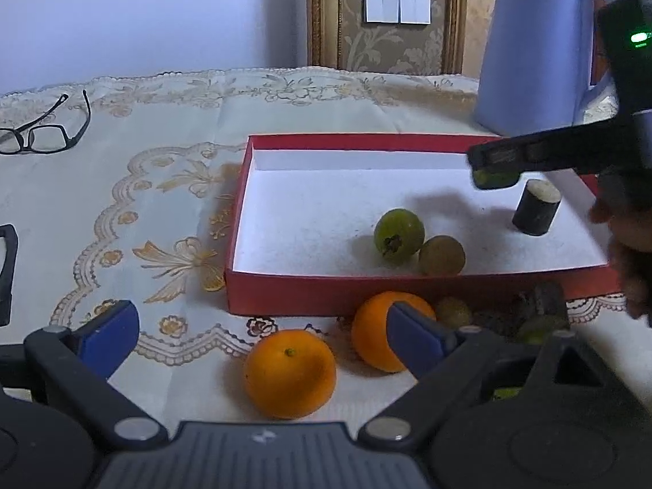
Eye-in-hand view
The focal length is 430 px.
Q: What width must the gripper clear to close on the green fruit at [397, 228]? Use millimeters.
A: I'd put it at 35 mm.
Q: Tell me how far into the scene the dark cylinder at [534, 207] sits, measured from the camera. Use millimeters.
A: About 283 mm.
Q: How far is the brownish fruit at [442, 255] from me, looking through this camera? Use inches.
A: It's roughly 9.8 in from the lens.
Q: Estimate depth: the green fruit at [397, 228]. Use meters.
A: 0.263 m, roughly.
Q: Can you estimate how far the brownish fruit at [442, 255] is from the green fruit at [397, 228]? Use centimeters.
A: My estimate is 3.4 cm.
